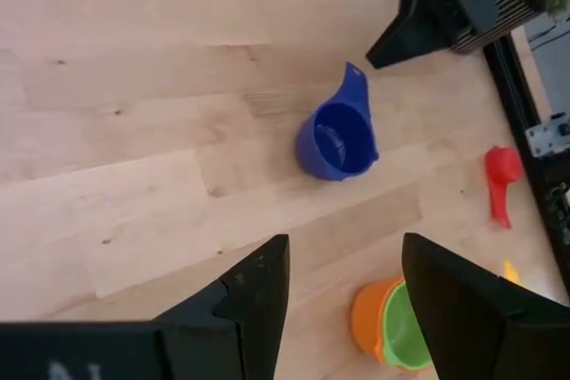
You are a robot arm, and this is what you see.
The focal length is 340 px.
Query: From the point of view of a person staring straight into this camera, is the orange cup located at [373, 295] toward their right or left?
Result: left
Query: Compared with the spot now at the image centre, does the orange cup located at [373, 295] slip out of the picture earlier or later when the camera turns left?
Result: earlier
